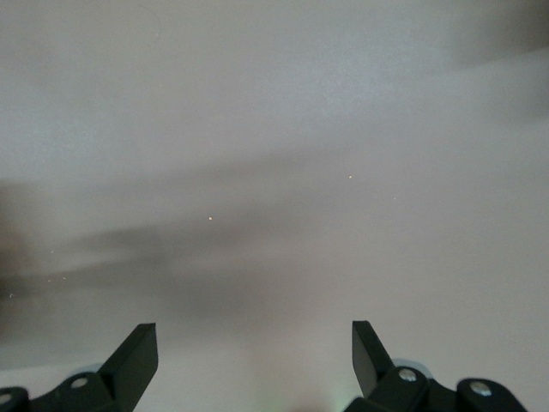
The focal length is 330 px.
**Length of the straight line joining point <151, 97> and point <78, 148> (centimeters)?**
My estimate is 15.7 cm.

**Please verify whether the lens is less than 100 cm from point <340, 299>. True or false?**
true

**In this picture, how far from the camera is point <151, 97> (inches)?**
Its depth is about 20.7 in.

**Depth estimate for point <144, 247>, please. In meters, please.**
Close to 0.594 m.

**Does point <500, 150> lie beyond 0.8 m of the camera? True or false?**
false

